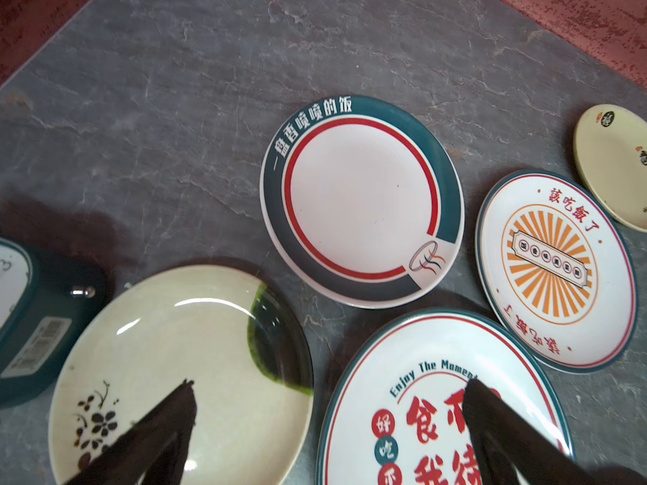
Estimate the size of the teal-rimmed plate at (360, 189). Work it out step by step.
True size: about 18.1 cm
Opposite edges: (309, 104), (414, 298)
Size in the image = sqrt((414 - 309)^2 + (298 - 104)^2) = 221 px
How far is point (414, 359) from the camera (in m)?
0.220
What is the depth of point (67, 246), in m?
0.193
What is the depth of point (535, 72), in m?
0.347
